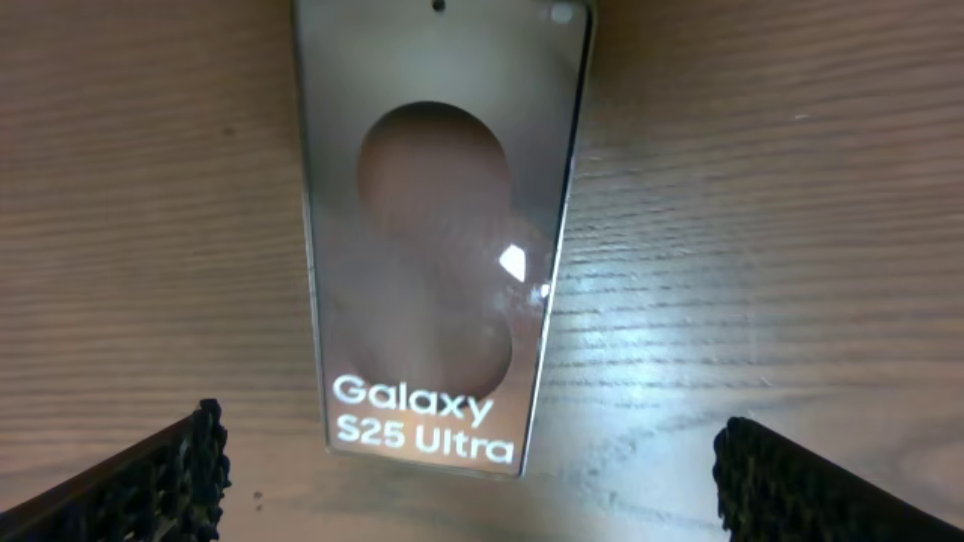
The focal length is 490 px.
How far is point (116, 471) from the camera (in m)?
0.070
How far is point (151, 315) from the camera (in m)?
0.176
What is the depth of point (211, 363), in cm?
18.3
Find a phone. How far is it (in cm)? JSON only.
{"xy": [443, 80], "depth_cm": 12.6}
